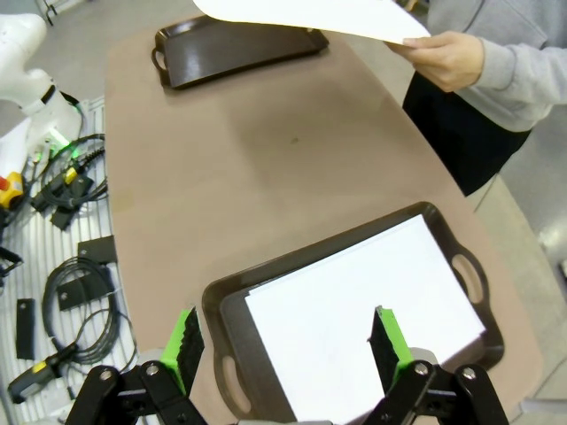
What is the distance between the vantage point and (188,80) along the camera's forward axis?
64.5 centimetres

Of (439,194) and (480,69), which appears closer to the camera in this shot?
(480,69)

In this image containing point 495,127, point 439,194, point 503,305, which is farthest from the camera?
point 495,127

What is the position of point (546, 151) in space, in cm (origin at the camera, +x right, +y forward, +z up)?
(186.0, 169.8, 50.4)

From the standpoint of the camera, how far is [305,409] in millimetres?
383

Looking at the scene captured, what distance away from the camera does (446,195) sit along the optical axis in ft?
1.703

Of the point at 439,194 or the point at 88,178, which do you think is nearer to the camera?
the point at 439,194

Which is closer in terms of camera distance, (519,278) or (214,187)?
(214,187)

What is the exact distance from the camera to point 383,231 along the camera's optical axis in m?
0.477

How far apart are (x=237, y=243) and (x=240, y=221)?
37mm

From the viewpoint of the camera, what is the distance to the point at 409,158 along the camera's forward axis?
0.551m

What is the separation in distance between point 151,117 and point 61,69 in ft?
8.559

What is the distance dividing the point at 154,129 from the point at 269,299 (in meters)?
0.412

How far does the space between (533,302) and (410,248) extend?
1.426m

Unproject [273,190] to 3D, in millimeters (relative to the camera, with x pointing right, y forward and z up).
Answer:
(-20, 529, 52)

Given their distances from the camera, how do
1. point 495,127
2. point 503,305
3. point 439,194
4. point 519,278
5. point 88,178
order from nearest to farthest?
point 503,305 < point 439,194 < point 495,127 < point 88,178 < point 519,278

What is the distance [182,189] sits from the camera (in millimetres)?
535

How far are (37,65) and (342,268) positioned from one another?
359.7 cm

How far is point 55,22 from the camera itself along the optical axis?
105.19 inches

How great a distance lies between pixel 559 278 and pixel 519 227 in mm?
409

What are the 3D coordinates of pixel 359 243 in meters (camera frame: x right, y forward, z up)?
(0.112, 0.478, -0.033)

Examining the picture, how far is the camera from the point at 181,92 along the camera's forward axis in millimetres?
636

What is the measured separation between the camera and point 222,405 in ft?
1.287
